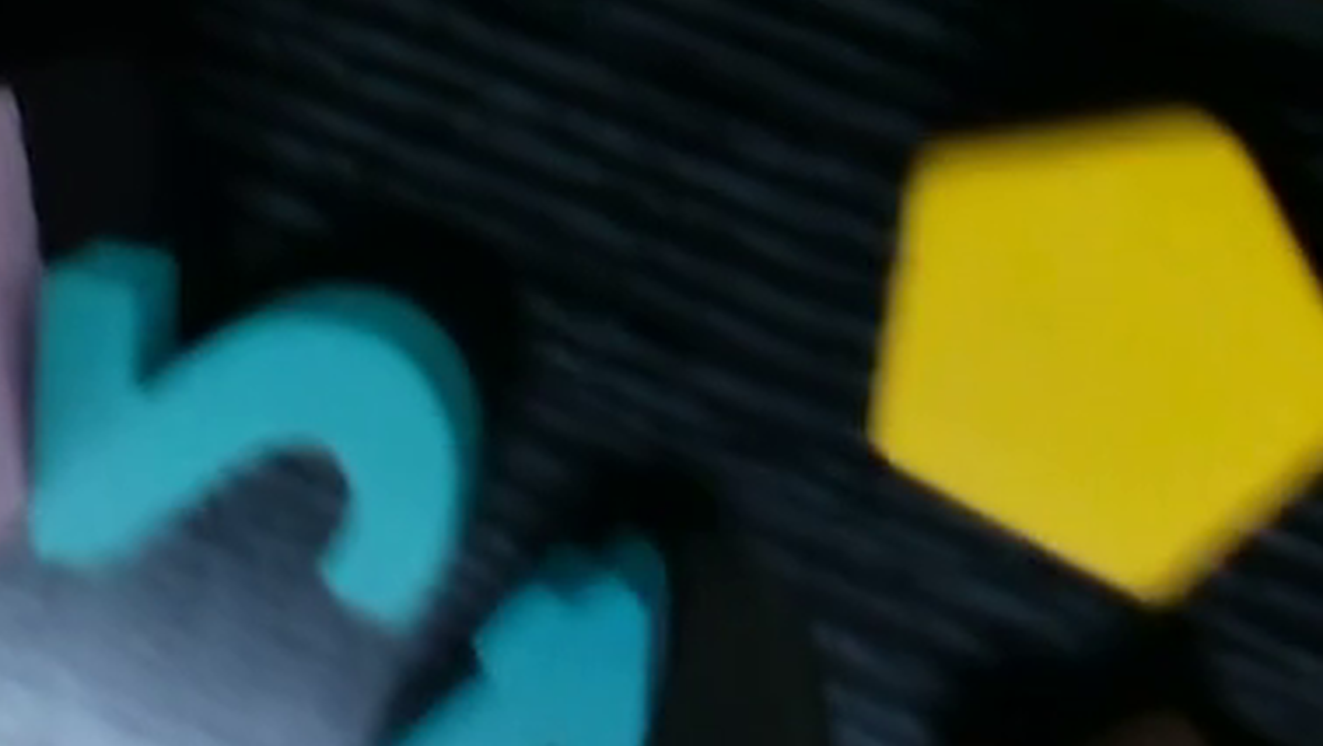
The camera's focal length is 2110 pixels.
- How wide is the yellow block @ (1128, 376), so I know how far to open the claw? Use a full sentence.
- In reality, the yellow block @ (1128, 376) is 2.9 centimeters wide.
